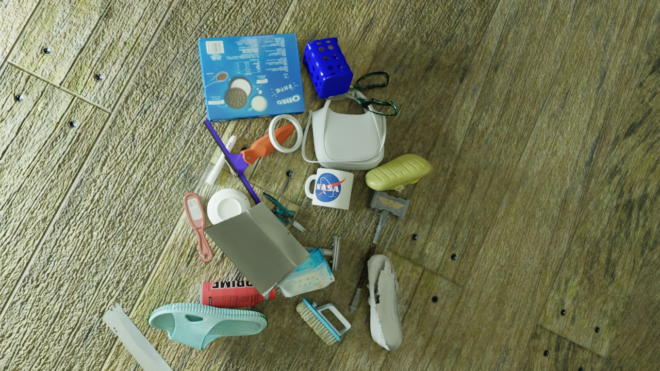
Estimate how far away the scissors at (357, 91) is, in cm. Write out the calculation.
Opposite edges: (333, 95), (396, 115)
True size parallel to the image plane: about 16.9 cm
Size in pixels = sqrt((396 - 333)^2 + (115 - 95)^2) = 66 px
Focal length: about 470 px
Depth = focal length * true size / size in pixels = 470 * 16.9 / 66 = 120.3 cm
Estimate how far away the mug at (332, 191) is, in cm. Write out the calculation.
Opposite edges: (304, 184), (351, 191)
True size parallel to the image plane: about 11.8 cm
Size in pixels = sqrt((351 - 304)^2 + (191 - 184)^2) = 48 px
Depth = focal length * true size / size in pixels = 470 * 11.8 / 48 = 115.5 cm
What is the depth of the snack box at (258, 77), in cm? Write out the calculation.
Opposite edges: (202, 80), (301, 71)
True size parallel to the image plane: about 24.1 cm
Size in pixels = sqrt((301 - 202)^2 + (80 - 71)^2) = 99 px
Depth = focal length * true size / size in pixels = 470 * 24.1 / 99 = 114.4 cm
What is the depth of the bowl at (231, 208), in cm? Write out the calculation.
Opposite edges: (206, 213), (247, 196)
True size parallel to the image plane: about 10.5 cm
Size in pixels = sqrt((247 - 206)^2 + (213 - 196)^2) = 44 px
Depth = focal length * true size / size in pixels = 470 * 10.5 / 44 = 112.2 cm
